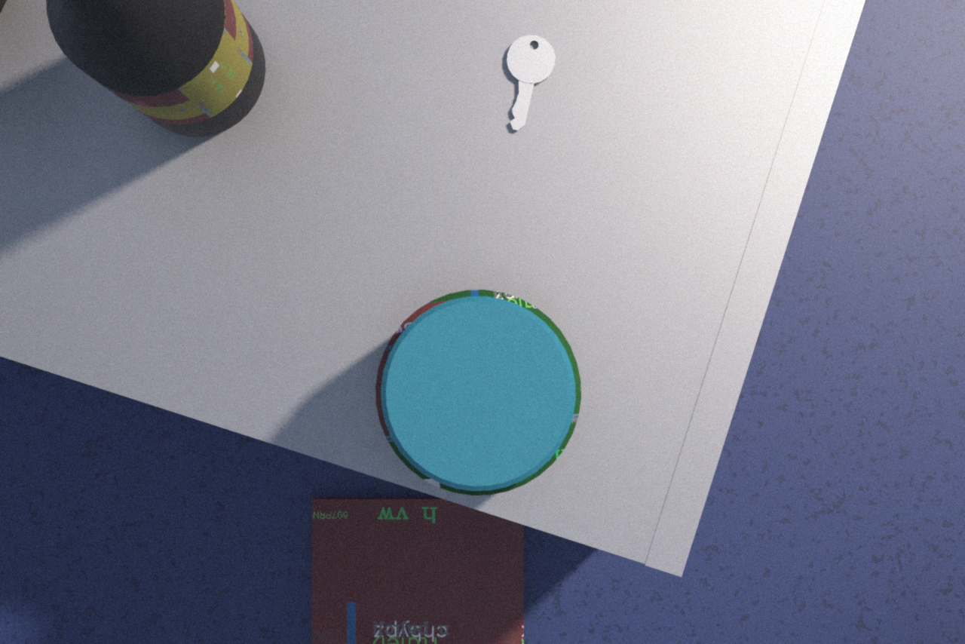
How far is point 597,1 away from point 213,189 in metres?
0.186

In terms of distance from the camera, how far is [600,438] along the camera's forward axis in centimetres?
72.9

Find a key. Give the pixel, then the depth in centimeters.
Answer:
[528,72], 72.9 centimeters

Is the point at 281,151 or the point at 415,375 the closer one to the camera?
the point at 415,375

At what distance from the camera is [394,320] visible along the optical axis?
0.730 meters

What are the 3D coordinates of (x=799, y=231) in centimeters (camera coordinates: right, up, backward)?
(18.6, 5.3, -98.7)

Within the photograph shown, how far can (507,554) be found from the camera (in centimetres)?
97.0

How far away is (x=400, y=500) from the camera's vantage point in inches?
38.22

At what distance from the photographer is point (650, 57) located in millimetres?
733

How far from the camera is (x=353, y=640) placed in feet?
3.180

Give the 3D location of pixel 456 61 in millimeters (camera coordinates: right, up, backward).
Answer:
(-11, 114, -733)

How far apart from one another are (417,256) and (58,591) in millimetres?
383

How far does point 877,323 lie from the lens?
0.986m

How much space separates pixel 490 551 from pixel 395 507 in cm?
6.0

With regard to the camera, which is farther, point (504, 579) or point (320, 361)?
point (504, 579)

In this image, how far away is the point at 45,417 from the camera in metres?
0.985

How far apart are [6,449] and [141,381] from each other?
0.291m
